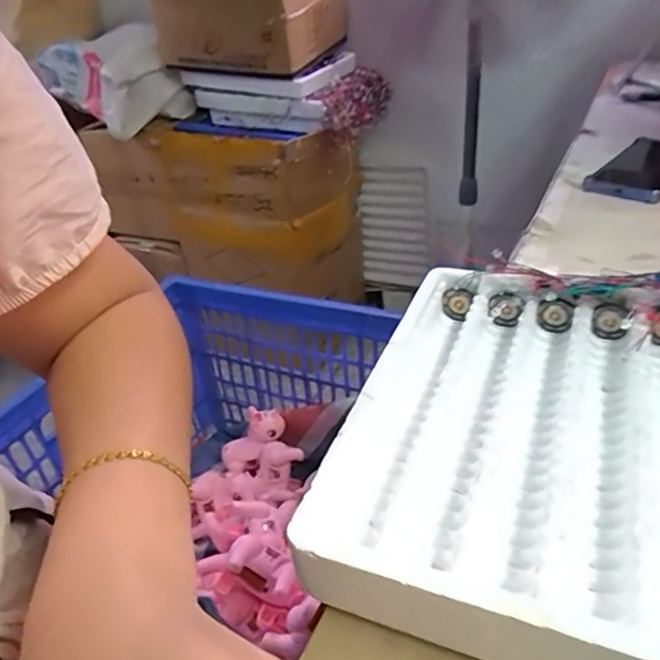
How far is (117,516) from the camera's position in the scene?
0.197 m

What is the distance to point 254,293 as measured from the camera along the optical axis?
1113 mm

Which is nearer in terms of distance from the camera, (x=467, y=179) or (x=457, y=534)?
(x=457, y=534)

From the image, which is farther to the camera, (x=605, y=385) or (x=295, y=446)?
(x=295, y=446)

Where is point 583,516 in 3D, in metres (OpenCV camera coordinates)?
(0.117, 0.086, 0.265)

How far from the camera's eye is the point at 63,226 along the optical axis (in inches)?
9.54

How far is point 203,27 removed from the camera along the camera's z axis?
124.5cm

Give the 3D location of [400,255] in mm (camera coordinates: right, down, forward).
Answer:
(213, -223, 1734)

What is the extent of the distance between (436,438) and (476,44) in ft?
3.148

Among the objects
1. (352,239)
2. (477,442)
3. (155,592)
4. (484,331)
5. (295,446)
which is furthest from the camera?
(352,239)

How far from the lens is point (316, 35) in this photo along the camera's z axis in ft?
4.244

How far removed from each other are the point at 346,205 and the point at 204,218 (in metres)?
0.360

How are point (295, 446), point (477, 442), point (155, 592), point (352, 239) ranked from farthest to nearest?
point (352, 239) → point (295, 446) → point (477, 442) → point (155, 592)

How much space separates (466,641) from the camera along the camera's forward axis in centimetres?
22.4

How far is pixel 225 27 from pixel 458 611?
1282mm

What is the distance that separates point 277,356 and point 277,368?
0.102ft

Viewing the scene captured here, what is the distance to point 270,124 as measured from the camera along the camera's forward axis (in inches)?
53.03

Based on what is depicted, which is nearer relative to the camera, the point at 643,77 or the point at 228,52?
the point at 643,77

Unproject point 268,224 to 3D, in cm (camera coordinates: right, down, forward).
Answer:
(-14.5, -24.9, 136.0)

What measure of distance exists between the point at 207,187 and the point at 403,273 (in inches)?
25.64

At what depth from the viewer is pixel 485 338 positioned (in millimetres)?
387

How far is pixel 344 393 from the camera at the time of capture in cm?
113.5

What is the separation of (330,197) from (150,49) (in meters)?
0.538
